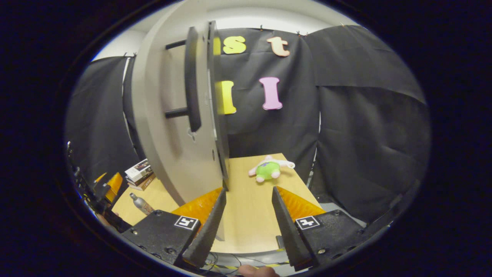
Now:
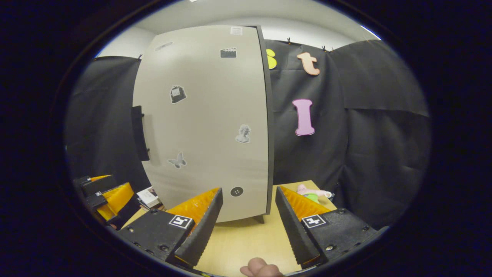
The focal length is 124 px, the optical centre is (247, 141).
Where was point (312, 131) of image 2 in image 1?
[279, 106]
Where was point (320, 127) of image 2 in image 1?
[289, 102]
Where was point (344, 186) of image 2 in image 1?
[321, 164]
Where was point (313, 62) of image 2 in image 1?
[284, 45]
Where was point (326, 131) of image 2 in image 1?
[296, 107]
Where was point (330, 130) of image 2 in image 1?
[299, 105]
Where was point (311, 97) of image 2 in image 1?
[279, 76]
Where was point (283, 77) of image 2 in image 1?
[251, 59]
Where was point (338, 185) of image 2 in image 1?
[316, 162]
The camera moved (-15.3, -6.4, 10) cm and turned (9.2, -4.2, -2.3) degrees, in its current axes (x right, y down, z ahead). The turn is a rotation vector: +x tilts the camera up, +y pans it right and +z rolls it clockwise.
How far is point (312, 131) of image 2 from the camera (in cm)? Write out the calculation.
Same point in image 1: (279, 106)
Lens distortion: too large to triangulate
Depth by eye ≈ 84.9 cm
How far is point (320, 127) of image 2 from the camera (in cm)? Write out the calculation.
Same point in image 1: (289, 102)
Lens distortion: too large to triangulate
Depth by eye ≈ 83.8 cm
